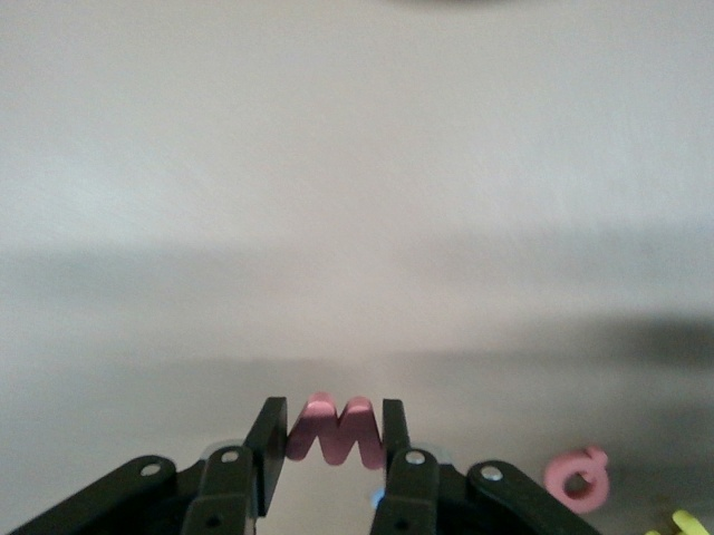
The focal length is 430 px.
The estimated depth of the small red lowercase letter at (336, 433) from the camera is 0.148 meters.
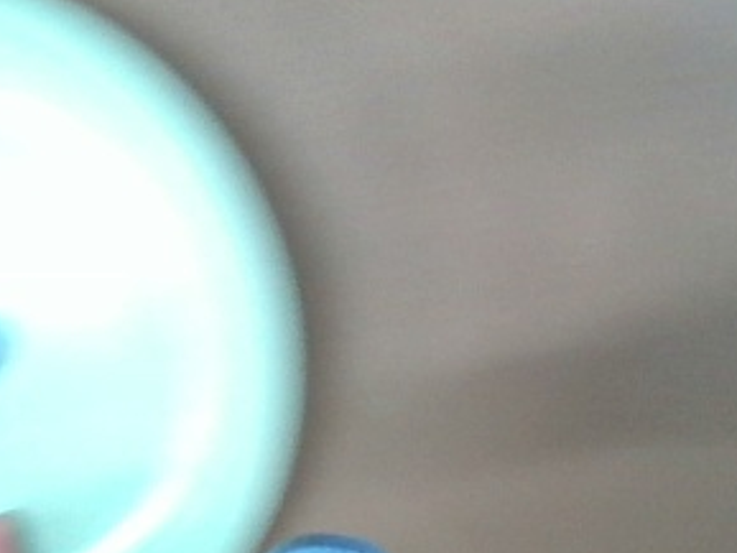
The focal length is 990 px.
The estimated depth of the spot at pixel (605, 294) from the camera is 0.269 meters.
